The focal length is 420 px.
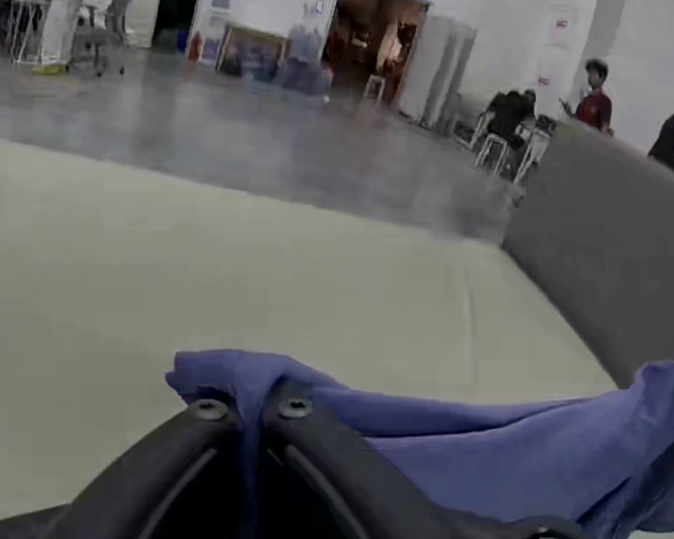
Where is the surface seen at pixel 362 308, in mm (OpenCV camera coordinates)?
(56, 84, 902)

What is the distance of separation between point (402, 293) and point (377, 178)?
9.066 ft

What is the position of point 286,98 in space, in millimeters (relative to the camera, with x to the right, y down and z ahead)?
(-621, -2262, 5174)

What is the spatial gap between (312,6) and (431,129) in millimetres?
2727

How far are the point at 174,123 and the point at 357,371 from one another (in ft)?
10.109

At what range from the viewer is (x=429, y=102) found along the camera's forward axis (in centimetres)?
608.4

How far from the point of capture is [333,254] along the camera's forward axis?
3.446 ft

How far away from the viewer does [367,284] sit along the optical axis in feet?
3.229

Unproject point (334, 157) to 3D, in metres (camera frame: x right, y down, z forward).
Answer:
(-0.010, -1.009, 3.703)

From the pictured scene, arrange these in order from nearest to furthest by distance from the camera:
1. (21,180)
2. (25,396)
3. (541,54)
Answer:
(25,396)
(21,180)
(541,54)

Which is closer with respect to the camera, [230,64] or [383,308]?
[383,308]

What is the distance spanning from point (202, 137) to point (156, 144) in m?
0.486

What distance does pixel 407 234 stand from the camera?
1.312 meters

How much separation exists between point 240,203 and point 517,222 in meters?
0.886

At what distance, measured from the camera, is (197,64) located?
546.7cm

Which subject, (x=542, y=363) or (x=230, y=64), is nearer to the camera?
(x=542, y=363)

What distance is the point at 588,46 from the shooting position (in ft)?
19.009

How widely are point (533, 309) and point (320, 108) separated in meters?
4.722

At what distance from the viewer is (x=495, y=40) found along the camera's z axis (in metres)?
6.649

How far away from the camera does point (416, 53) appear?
6310mm

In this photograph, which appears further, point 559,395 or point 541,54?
point 541,54

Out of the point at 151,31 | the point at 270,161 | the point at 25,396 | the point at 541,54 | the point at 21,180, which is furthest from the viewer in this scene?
the point at 541,54

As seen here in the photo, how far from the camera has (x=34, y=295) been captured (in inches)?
22.38
